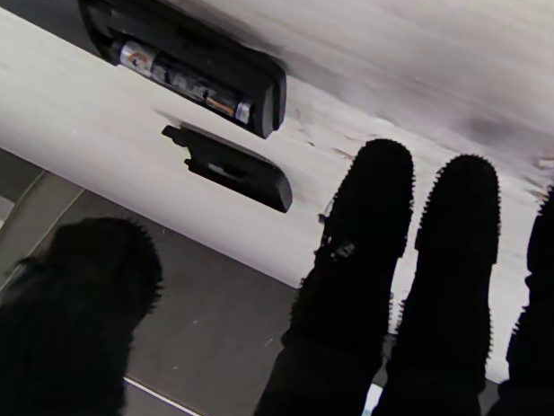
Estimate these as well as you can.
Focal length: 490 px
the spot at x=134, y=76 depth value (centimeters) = 19.9
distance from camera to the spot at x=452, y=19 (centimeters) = 9.0
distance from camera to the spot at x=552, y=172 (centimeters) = 11.3
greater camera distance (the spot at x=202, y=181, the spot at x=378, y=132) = spot at x=202, y=181
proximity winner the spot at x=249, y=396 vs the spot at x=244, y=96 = spot at x=244, y=96
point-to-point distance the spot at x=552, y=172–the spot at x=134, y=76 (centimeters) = 15.4
